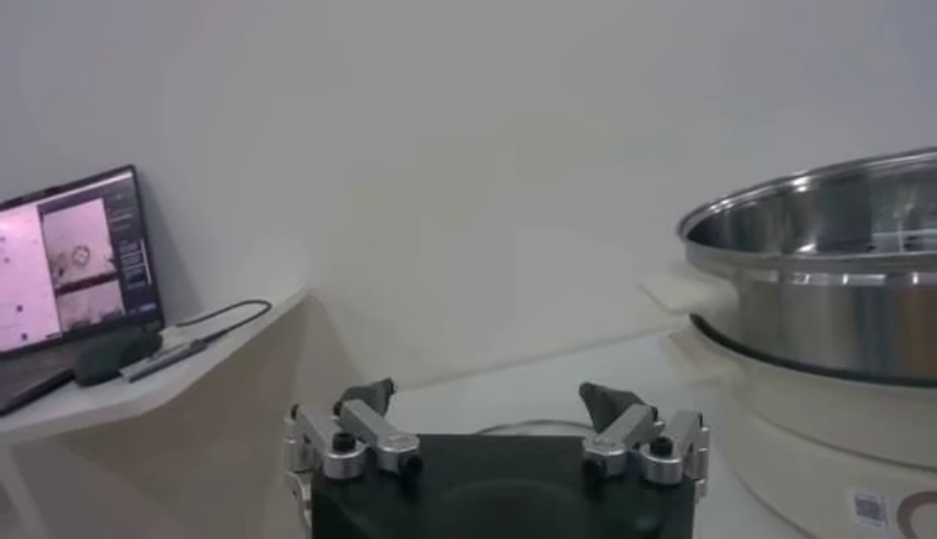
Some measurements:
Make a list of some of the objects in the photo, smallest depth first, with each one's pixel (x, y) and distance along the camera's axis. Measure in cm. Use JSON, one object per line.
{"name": "white electric steamer pot", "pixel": [808, 299], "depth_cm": 27.6}
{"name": "black laptop", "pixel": [76, 273], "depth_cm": 73.6}

